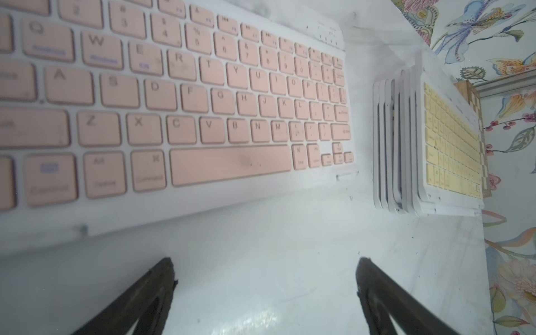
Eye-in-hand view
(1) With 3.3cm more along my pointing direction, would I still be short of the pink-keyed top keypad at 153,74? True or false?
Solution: True
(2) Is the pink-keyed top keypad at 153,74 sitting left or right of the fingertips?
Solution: Left
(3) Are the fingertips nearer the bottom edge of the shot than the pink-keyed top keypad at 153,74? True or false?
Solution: True
